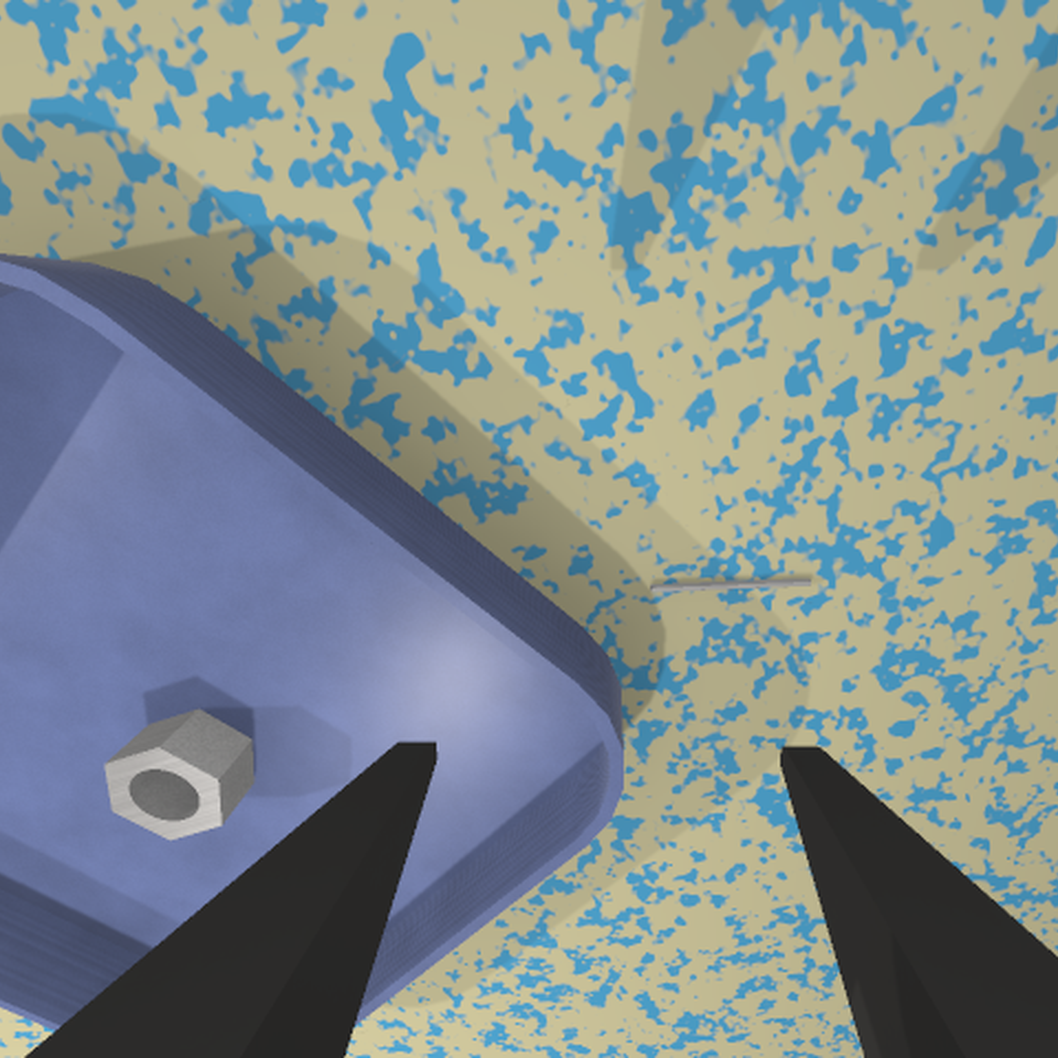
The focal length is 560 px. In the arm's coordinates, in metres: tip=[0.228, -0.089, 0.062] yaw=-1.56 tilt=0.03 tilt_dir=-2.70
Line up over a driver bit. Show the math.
Driver bit: at (730, 585)
Going straight down, the gripper lands at: (607, 554)
Error right in the image ≈ 0.043 m
Error up in the image ≈ -0.010 m
Image right, in the arm's axes = (cos(yaw), sin(yaw)) = (cos(-1.56), sin(-1.56)) = (0.011, -1.000)
Image up, in the arm's axes = (-sin(yaw), cos(yaw)) = (1.000, 0.011)
Move = error right × image right + error up × image up = 0.043 × (0.011, -1.000) + (-0.010) × (1.000, 0.011) = (-0.010, -0.043) m
Target = tip + move = (0.228, -0.089) + (-0.010, -0.043) = (0.218, -0.132) m
Distance to move = √((-0.010)² + (-0.043)²) = 0.044 m
Lined up to begin with (within 0.02 m)? 0.044 ≥ 0.02, so no
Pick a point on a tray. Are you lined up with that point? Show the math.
Tray: at (179, 602)
Going straight down, the gripper lands at: (607, 554)
Error right in the image ≈ -0.149 m
Error up in the image ≈ -0.017 m
Image right, in the arm's axes = (cos(yaw), sin(yaw)) = (cos(-1.56), sin(-1.56)) = (0.011, -1.000)
Image up, in the arm's axes = (-sin(yaw), cos(yaw)) = (1.000, 0.011)
Move = error right × image right + error up × image up = -0.149 × (0.011, -1.000) + (-0.017) × (1.000, 0.011) = (-0.019, 0.149) m
Target = tip + move = (0.228, -0.089) + (-0.019, 0.149) = (0.209, 0.060) m
Distance to move = √((-0.019)² + 0.149²) = 0.150 m
Lined up (within 0.02 m)? 0.150 ≥ 0.02, so no
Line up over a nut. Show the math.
Nut: at (195, 759)
Going straight down, the gripper lands at: (607, 554)
Error right in the image ≈ -0.145 m
Error up in the image ≈ -0.070 m
Image right, in the arm's axes = (cos(yaw), sin(yaw)) = (cos(-1.56), sin(-1.56)) = (0.011, -1.000)
Image up, in the arm's axes = (-sin(yaw), cos(yaw)) = (1.000, 0.011)
Move = error right × image right + error up × image up = -0.145 × (0.011, -1.000) + (-0.070) × (1.000, 0.011) = (-0.072, 0.144) m
Target = tip + move = (0.228, -0.089) + (-0.072, 0.144) = (0.156, 0.055) m
Distance to move = √((-0.072)² + 0.144²) = 0.161 m
Lined up to begin with (within 0.02 m)? 0.161 ≥ 0.02, so no
